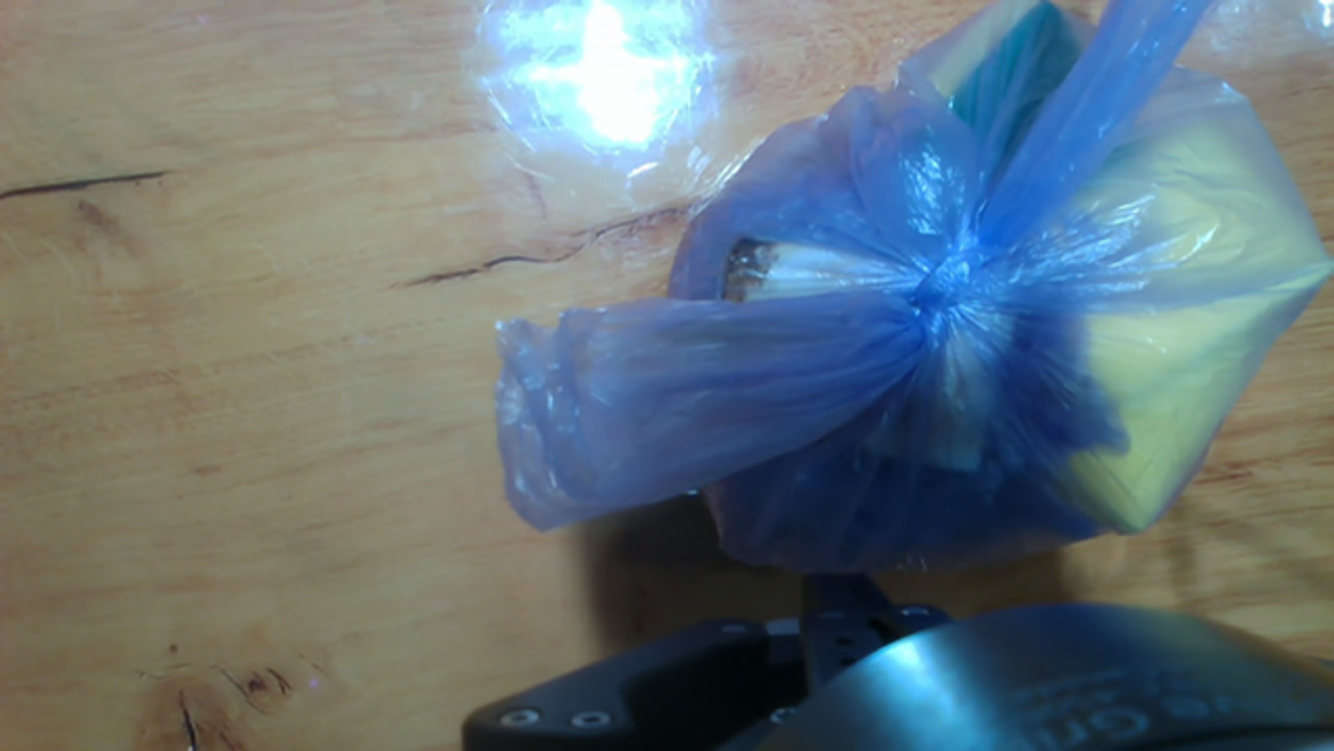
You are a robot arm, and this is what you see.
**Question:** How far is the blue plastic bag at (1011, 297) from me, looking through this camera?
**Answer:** 0.304 meters

